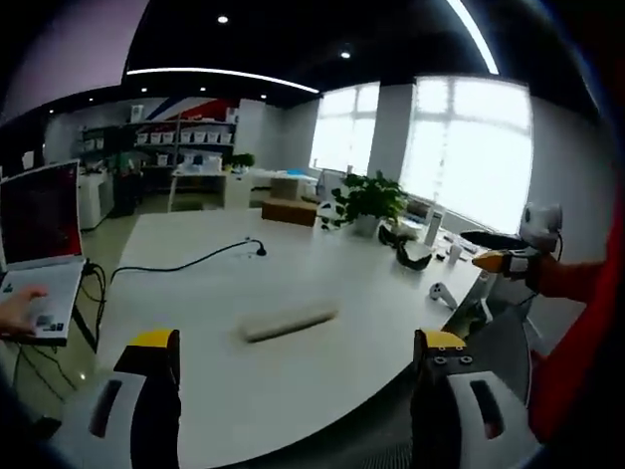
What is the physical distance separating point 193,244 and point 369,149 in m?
3.313

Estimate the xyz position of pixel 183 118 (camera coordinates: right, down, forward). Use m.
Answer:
(-3.466, -3.156, 4.295)

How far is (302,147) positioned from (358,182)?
436.1cm

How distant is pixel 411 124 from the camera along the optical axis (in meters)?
2.477

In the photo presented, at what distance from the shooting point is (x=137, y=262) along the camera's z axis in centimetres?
51.9

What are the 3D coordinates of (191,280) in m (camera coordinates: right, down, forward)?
(-0.347, 0.132, 0.526)

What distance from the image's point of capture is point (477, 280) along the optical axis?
87.3cm

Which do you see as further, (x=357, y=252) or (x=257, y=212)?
(x=257, y=212)

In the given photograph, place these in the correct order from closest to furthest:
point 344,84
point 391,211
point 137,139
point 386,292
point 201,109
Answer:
point 386,292
point 391,211
point 344,84
point 137,139
point 201,109

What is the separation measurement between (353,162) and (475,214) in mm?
2349

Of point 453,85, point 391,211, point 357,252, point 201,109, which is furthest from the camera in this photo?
point 201,109

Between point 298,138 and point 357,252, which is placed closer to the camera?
point 357,252

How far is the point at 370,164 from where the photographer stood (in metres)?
3.190

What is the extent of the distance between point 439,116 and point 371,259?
8.303 ft

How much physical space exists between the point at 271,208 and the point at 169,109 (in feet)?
19.522

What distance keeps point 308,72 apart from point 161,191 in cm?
468.3

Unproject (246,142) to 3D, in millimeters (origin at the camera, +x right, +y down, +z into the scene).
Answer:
(-1848, -2586, 5337)

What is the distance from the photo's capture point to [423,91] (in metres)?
2.204

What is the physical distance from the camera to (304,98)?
4.848m

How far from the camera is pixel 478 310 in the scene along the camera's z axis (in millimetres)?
958

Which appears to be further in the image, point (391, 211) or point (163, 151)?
point (163, 151)

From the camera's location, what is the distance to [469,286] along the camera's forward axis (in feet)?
2.512

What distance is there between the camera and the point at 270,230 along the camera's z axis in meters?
1.001
